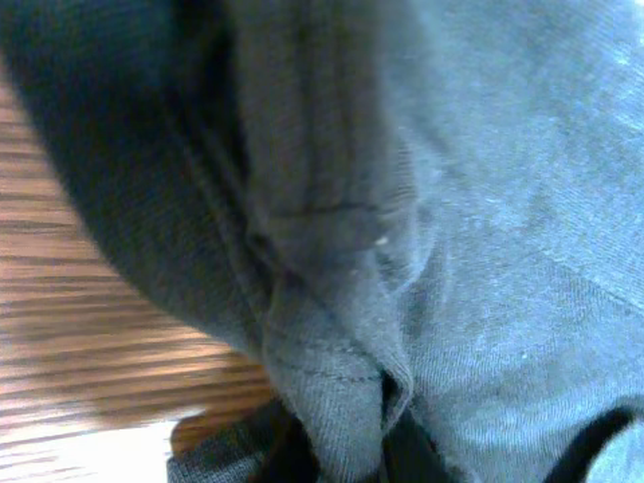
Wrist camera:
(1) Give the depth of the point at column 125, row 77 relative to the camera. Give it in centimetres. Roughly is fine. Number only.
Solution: 8
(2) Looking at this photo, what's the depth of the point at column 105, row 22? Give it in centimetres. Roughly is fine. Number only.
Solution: 7
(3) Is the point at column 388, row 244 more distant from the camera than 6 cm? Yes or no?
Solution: yes
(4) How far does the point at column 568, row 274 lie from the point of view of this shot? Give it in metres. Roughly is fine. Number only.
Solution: 0.10
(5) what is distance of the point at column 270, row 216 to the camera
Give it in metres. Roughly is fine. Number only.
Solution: 0.08
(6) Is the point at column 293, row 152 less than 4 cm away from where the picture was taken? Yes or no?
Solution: no
